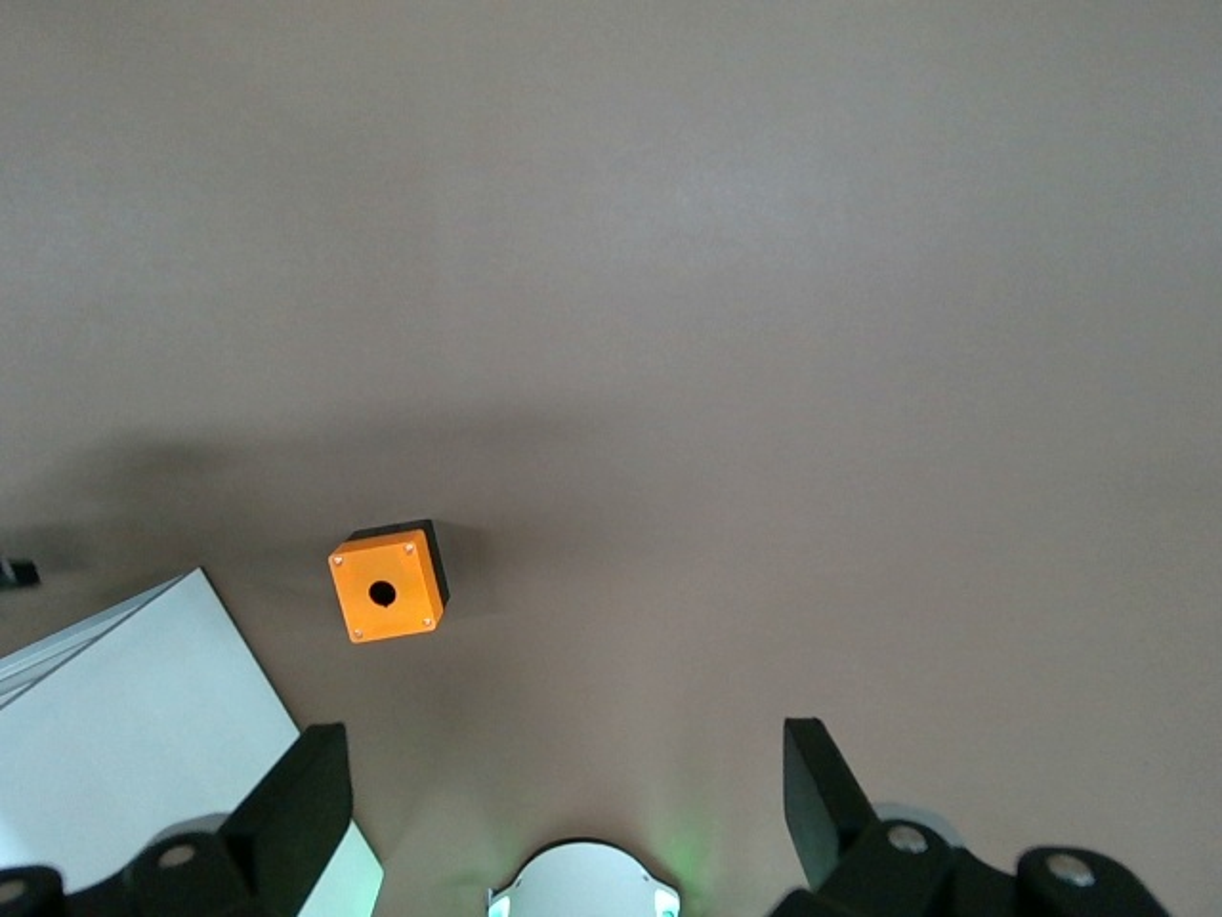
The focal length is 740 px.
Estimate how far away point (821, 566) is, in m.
0.661
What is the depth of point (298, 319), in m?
0.603
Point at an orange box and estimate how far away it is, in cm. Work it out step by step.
Location: (388, 572)
Edges: (337, 590), (443, 572)
Size in the image = √((443 − 337)² + (590 − 572)²) = 108 px
Real size ≈ 8.5 cm
Distance from the camera = focal length × real size ÷ size in the image = 740 × 8.5 ÷ 108 = 58.2 cm
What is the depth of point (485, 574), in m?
0.657
